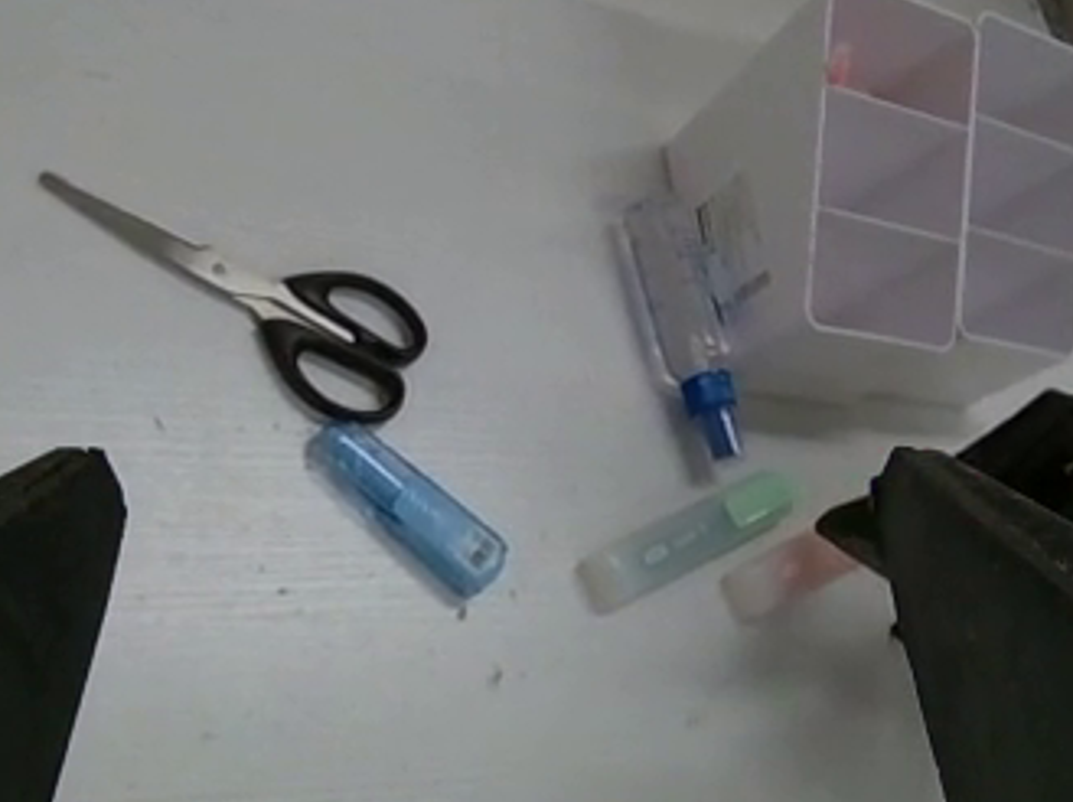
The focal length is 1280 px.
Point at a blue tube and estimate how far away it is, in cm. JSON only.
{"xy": [461, 552], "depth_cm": 47.2}
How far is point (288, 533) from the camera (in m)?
0.453
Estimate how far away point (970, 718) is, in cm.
12.2
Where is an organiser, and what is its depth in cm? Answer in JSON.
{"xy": [882, 177], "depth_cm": 62.5}
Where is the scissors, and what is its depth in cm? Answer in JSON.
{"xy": [301, 324], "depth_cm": 48.7}
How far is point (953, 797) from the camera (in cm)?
12.7
